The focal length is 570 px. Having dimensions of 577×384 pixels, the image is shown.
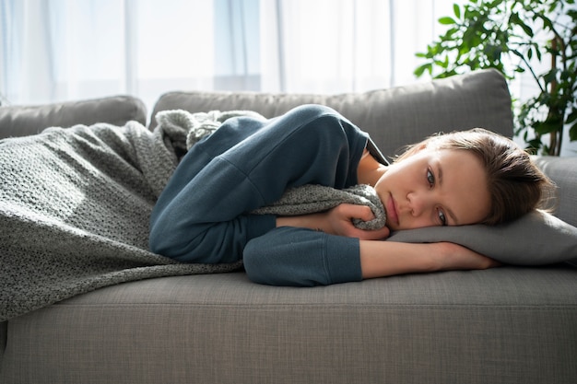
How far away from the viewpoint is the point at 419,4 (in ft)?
8.45

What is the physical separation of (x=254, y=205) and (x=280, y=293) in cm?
25

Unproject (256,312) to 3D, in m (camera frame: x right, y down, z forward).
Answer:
(-0.06, 0.21, 1.00)

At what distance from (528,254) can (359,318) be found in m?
0.39

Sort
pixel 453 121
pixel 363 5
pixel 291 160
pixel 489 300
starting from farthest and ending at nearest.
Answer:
pixel 363 5 → pixel 453 121 → pixel 291 160 → pixel 489 300

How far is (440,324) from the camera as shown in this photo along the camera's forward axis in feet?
3.14

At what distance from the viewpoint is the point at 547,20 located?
6.45 feet

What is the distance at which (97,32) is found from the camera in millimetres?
2807

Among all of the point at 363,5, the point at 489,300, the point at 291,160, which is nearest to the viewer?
the point at 489,300

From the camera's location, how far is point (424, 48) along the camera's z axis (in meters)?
2.61

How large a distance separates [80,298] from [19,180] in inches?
12.3

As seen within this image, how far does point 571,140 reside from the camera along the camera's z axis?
2.04 m

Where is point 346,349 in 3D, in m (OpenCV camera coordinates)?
(0.10, 0.27, 0.96)

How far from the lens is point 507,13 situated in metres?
2.46

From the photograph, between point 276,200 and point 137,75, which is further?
point 137,75

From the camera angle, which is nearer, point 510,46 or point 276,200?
point 276,200

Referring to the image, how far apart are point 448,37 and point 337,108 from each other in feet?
1.90

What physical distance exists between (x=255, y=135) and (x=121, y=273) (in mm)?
406

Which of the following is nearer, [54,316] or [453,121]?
[54,316]

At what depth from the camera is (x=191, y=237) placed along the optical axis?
3.93ft

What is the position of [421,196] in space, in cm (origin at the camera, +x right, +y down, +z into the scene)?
(28, 1, 120)

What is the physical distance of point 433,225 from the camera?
1236 millimetres

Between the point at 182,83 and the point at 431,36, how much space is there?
3.99 feet
